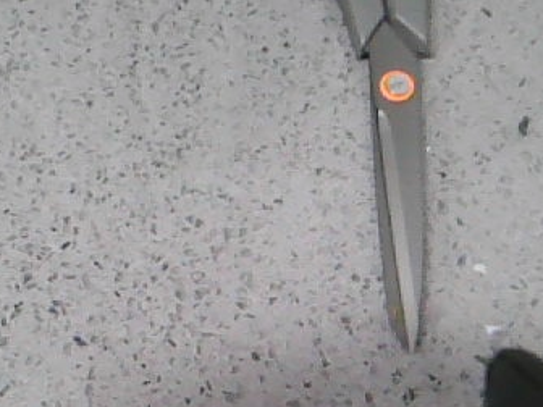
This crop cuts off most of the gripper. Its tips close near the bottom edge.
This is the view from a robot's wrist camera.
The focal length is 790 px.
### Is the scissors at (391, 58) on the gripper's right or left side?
Right, no doubt.

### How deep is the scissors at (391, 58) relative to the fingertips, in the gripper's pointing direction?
That'd be 0.150 meters.

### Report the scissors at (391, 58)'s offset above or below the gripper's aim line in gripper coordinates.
Move the gripper 0.021 meters up.

